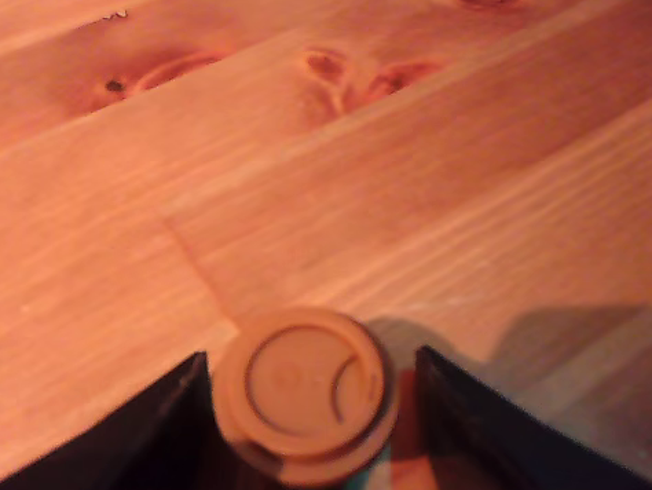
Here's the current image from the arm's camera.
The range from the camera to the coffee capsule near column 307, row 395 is 10.3 centimetres.
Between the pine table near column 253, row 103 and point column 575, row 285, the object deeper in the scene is the pine table near column 253, row 103.
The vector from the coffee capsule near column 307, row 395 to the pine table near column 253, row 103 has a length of 11.4 centimetres.
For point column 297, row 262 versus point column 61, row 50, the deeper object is point column 61, row 50.
